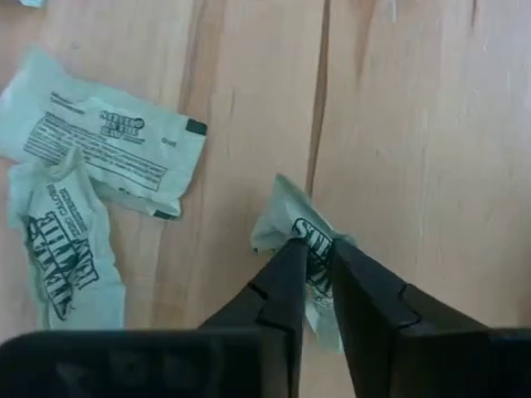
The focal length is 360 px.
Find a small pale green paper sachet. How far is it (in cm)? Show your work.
Location: (55, 208)
Edge pixels: (28, 257), (109, 235)
Size in pixels = sqrt((109 - 28)**2 + (257 - 235)**2) = 84 px
Actual size ~ 2.3 cm
Depth = focal length * actual size / size in pixels = 360 * 2.3 / 84 = 9.9 cm
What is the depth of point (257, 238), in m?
0.113
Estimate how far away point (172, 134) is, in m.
0.107
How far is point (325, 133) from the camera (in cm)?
12.0
